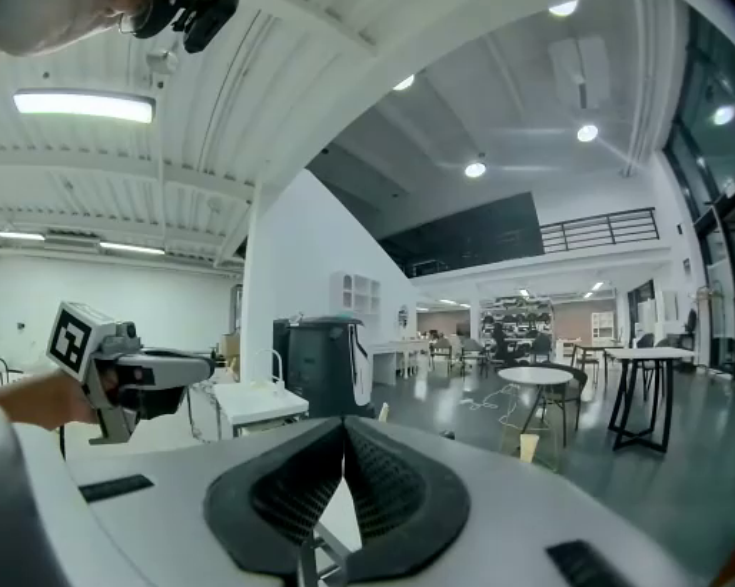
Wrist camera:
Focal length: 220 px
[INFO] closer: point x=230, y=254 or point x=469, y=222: Point x=230, y=254.
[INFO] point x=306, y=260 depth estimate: 3.1 m.
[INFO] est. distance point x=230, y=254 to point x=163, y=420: 3.0 m.
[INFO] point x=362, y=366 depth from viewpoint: 1.9 m.
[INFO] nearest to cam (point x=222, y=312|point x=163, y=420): Point x=163, y=420.
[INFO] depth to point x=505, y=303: 5.5 m.
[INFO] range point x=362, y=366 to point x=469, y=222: 7.1 m.
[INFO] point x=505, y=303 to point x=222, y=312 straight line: 7.2 m.
